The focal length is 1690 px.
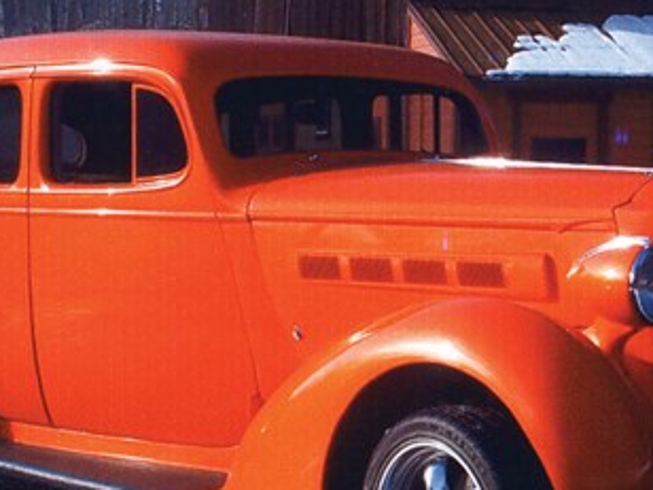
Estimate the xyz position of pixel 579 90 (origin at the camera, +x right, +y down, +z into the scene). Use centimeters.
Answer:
(298, -182, 1977)

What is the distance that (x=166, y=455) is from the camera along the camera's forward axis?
6.12 meters

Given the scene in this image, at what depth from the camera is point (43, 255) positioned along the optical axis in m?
6.51

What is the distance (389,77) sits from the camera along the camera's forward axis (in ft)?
22.1

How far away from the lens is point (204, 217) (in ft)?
19.5

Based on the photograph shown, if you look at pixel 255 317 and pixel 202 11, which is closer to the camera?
pixel 255 317

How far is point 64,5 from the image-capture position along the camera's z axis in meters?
38.0

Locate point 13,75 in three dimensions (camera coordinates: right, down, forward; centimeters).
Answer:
(-122, -67, 680)

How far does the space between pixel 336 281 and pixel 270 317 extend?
321 millimetres

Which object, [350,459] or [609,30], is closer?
[350,459]

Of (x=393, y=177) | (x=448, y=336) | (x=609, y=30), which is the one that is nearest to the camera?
(x=448, y=336)

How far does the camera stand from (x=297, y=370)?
17.8ft

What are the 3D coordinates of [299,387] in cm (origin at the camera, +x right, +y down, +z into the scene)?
(-8, 44, 527)

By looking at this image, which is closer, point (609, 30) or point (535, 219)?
point (535, 219)

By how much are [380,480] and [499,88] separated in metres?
14.9

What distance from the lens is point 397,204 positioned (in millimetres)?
5439

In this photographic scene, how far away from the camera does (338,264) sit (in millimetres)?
5538

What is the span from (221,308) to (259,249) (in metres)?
0.27

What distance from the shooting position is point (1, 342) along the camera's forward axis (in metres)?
6.72

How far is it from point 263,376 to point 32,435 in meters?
1.34

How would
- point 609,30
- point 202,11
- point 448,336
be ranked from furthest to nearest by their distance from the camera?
point 202,11 > point 609,30 > point 448,336

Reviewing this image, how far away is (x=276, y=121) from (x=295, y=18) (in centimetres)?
1920

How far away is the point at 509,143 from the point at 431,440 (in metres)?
15.0
